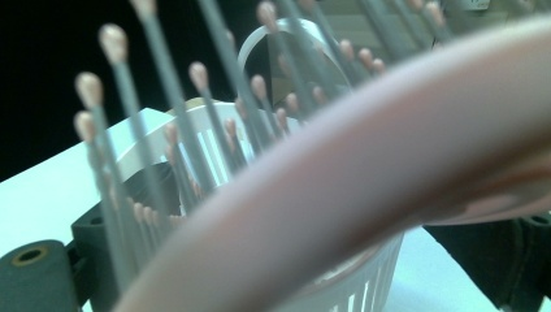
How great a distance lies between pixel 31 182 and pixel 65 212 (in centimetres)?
10.8

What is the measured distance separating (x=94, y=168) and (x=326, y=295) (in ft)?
1.25

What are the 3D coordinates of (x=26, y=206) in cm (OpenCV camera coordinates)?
(-27.7, 5.6, 31.2)

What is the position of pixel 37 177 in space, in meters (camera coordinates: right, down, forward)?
(-0.305, 0.028, 0.359)

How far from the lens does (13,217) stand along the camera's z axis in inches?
11.76

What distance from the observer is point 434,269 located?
18.2 cm

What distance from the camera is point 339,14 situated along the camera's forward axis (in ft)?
4.13

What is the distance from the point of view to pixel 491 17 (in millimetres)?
956

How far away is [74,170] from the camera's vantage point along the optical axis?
35.8 cm

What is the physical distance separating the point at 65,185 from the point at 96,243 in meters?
0.35

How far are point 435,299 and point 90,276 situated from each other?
18.4 cm

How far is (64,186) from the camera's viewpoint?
33.2cm

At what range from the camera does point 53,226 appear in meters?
0.28

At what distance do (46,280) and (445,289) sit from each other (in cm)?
19.8

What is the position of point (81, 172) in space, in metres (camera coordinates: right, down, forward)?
(-0.244, 0.021, 0.354)

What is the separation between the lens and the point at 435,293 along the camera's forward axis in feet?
0.56

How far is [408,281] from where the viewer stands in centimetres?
17.8
